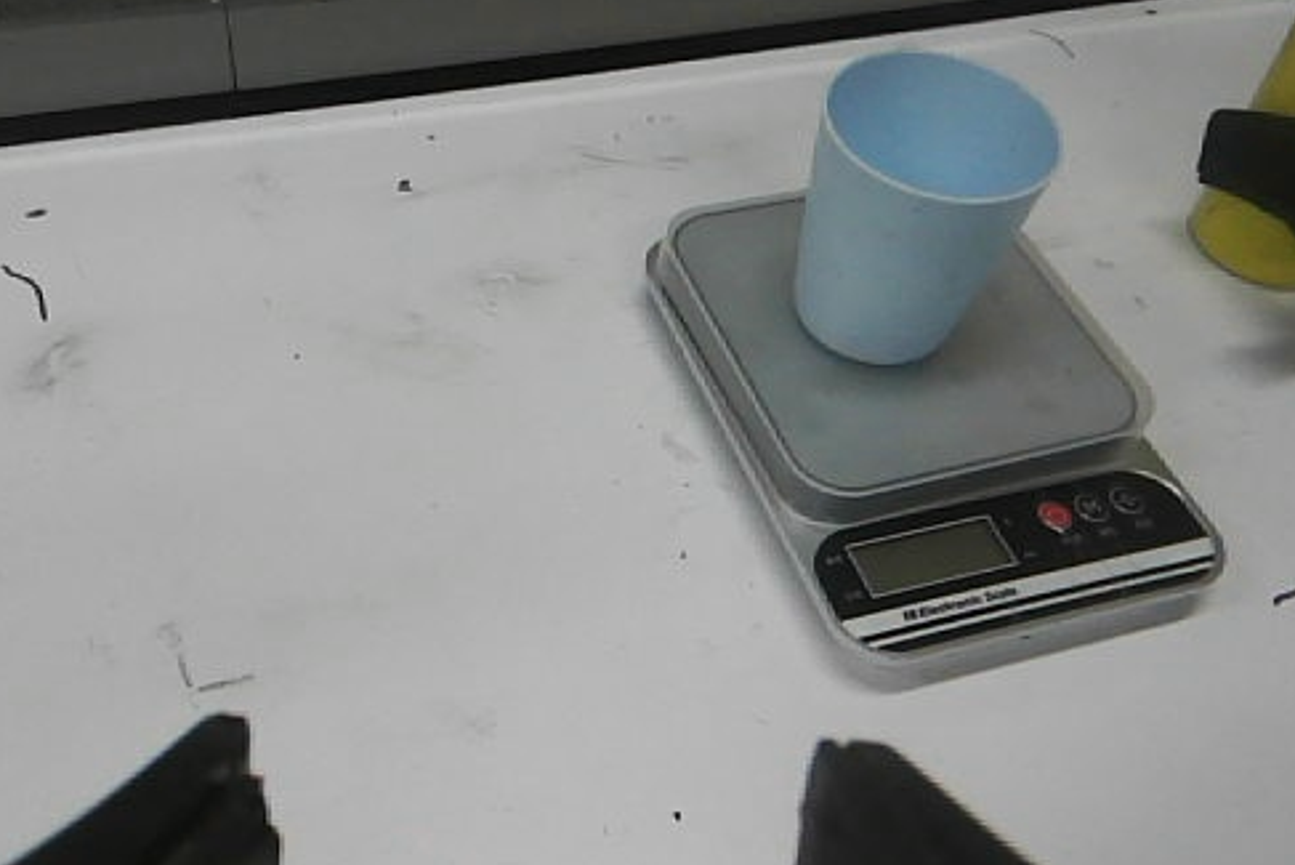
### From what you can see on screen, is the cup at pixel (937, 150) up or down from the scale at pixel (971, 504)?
Up

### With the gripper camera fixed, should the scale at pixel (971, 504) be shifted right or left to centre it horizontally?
Left

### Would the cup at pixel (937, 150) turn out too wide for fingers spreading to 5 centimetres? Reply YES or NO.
YES

